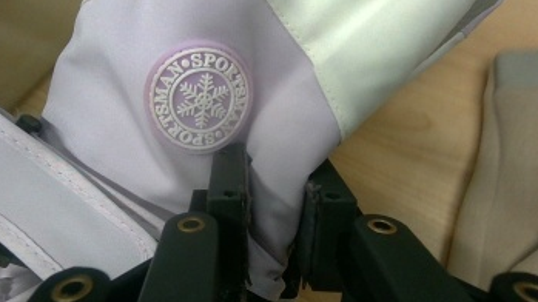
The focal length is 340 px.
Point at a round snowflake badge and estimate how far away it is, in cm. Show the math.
Location: (198, 99)
Edge pixels: (173, 55), (227, 141)
Apparent size = √((227 - 173)² + (141 - 55)²) = 102 px
Real size ≈ 2.6 cm
Depth = focal length · real size / apparent size = 340 · 2.6 / 102 = 8.7 cm
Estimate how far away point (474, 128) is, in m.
0.170
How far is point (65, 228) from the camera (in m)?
0.083
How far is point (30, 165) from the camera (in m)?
0.081
